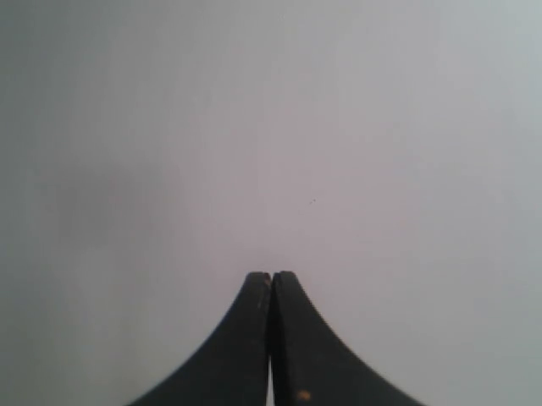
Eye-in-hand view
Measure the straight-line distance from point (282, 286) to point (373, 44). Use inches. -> Around 14.9 inches.
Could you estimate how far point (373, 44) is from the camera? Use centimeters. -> The depth is 42.9 centimeters.
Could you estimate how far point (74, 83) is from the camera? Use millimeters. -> Around 457 millimeters.
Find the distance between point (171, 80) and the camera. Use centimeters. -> 44.7 centimeters, roughly.
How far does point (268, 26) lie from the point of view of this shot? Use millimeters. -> Depth: 442 millimeters.
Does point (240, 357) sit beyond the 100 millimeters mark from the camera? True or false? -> false
